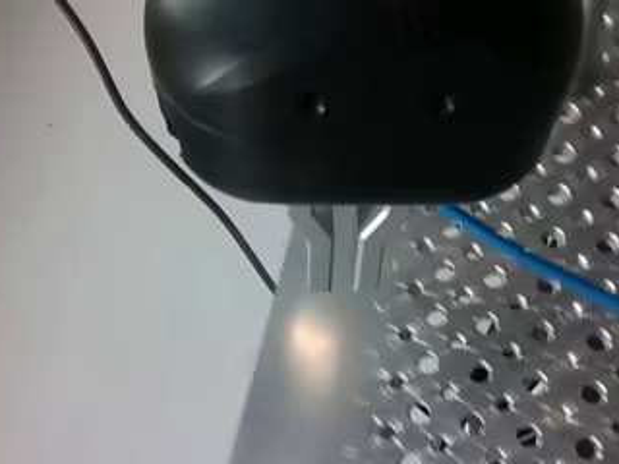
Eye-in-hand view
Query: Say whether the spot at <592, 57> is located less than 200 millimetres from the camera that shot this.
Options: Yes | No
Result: No
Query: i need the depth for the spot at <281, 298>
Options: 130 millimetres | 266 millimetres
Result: 266 millimetres
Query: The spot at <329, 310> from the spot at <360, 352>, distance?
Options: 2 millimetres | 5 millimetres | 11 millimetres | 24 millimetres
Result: 24 millimetres
